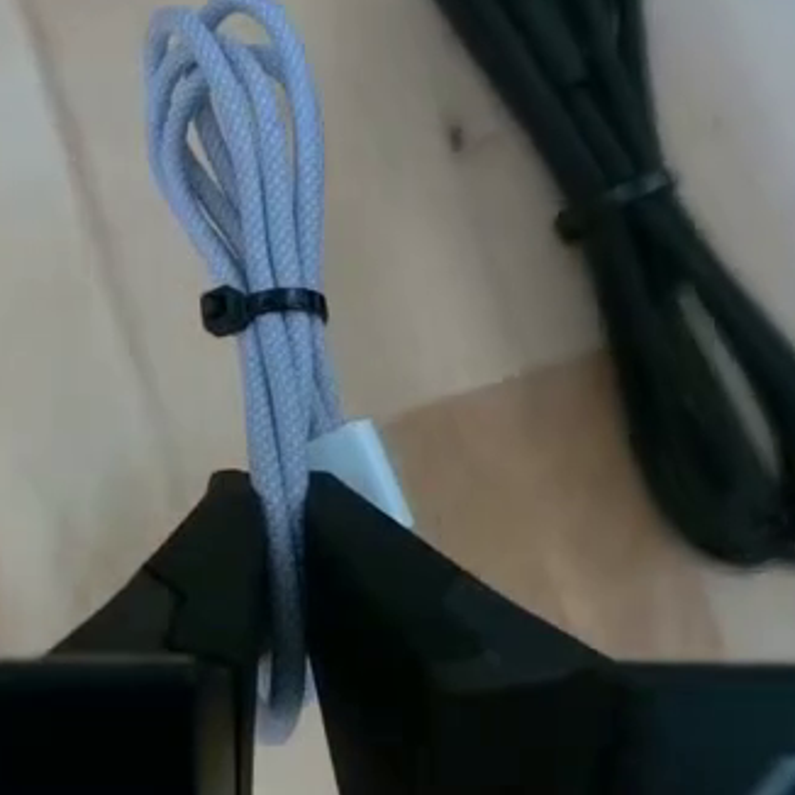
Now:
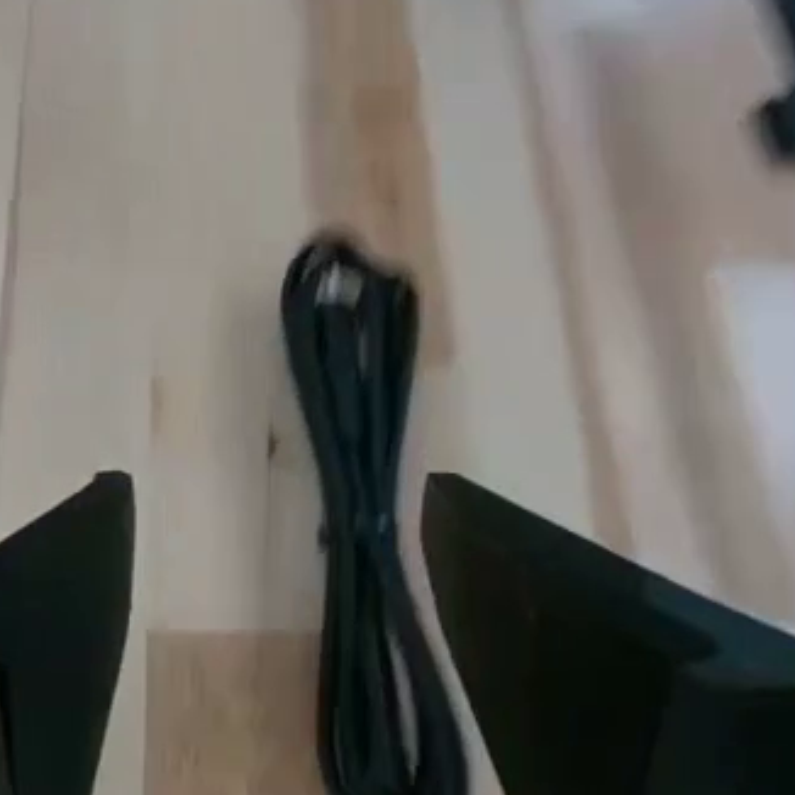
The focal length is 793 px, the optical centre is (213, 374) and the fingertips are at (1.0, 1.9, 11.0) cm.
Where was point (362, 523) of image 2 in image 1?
[625, 188]
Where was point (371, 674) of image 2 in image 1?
[690, 382]
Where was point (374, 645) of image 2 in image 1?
[684, 343]
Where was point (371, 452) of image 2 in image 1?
[609, 82]
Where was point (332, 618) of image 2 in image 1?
[620, 324]
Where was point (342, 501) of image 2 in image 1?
[588, 165]
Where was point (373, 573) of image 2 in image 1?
[663, 247]
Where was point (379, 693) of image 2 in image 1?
[708, 401]
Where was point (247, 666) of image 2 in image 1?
[517, 417]
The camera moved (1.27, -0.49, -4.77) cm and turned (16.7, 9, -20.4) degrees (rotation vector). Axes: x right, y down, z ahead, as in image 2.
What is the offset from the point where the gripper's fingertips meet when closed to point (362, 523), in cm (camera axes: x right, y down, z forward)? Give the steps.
In image 1: (625, 188)
Lens distortion: small
Without the rotation = (625, 188) rotated by (-16.7, -9, 20.4) degrees = (475, 546)
Shift in x = 475 - 362 = 113 px
Pixels from centre = 475 - 213 = 262 px
Depth = (focal length * move right - pixels from centre * move ahead) / shift = (793 * 1.27 - 262 * (-4.77)) / 113 = (1007.11 - (-1249.74)) / 113 = 2256.85 / 113 = 20.0 cm
Right of the camera = (x - centre x) * depth / focal length = (362 - 213) * 20.0 / 793 = 3.8 cm
Down from the camera = (y - centre y) * depth / focal length = (523 - 374) * 20.0 / 793 = 3.8 cm
From the fingertips = (right, down, depth) - fingertips = (3.8, 3.8, 20.0) - (1.0, 1.9, 11.0) = (2.8, 1.9, 9.0) cm
Between the fingers? no
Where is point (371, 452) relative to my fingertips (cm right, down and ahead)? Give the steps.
In image 1: (609, 82)
Lens distortion: small
Without the rotation = (609, 82) rotated by (-16.7, -9, 20.4) degrees = (483, 449)
Shift in x = 483 - 371 = 112 px
Pixels from centre = 483 - 213 = 270 px
Depth = (focal length * move right - pixels from centre * move ahead) / shift = (793 * 1.27 - 270 * (-4.77)) / 112 = (1007.11 - (-1287.9)) / 112 = 2295.01 / 112 = 20.5 cm
Right of the camera = (x - centre x) * depth / focal length = (371 - 213) * 20.5 / 793 = 4.1 cm
Down from the camera = (y - centre y) * depth / focal length = (452 - 374) * 20.5 / 793 = 2.0 cm
From the fingertips = (right, down, depth) - fingertips = (4.1, 2.0, 20.5) - (1.0, 1.9, 11.0) = (3.1, 0.1, 9.5) cm
Between the fingers? no
